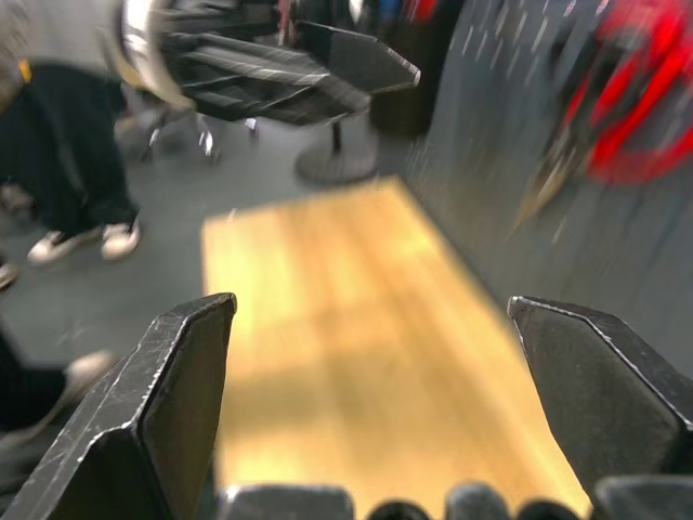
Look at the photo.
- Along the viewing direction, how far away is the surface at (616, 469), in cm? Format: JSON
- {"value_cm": 7}
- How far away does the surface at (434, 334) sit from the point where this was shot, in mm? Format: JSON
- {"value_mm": 441}
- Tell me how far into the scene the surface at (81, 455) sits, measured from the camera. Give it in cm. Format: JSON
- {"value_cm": 5}
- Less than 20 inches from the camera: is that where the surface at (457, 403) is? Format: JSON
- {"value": true}
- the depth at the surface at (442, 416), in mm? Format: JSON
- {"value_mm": 369}
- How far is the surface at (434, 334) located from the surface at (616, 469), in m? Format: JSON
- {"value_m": 0.38}
